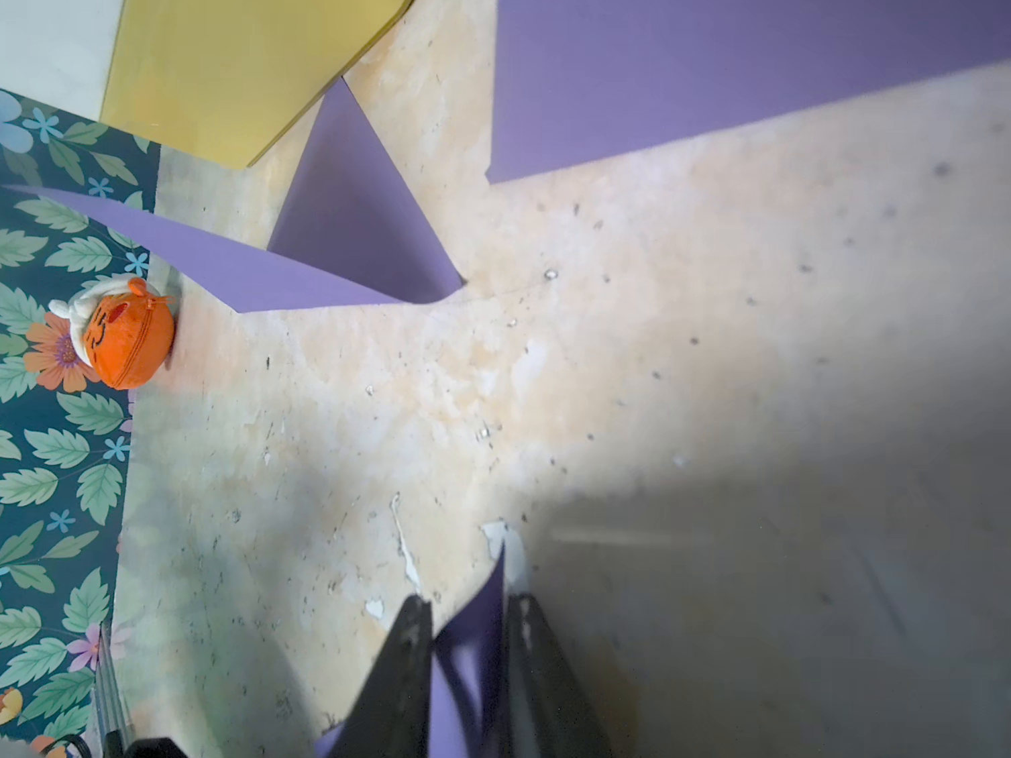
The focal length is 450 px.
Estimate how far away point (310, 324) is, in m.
0.20
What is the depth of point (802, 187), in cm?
7.2
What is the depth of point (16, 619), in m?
0.59
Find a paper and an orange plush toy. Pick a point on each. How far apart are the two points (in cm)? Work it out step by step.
Paper: at (638, 58), depth ≈ 9.5 cm
Orange plush toy: at (119, 315), depth ≈ 39.9 cm
Offset in the image plane ≈ 33.7 cm
Depth offset = 39.9 - 9.5 = 30.4 cm
Total distance = sqrt(offset in the image plane^2 + depth offset^2) = sqrt(33.7^2 + 30.4^2) = 45.4 cm
